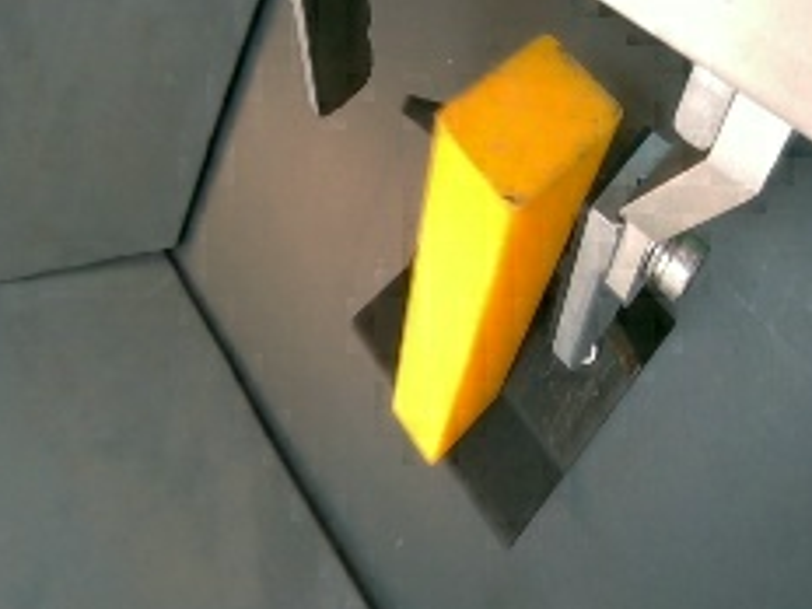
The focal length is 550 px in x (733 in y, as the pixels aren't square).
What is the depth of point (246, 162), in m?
0.385
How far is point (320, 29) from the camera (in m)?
0.150
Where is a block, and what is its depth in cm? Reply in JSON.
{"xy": [516, 159], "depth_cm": 14.7}
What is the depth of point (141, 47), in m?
0.365
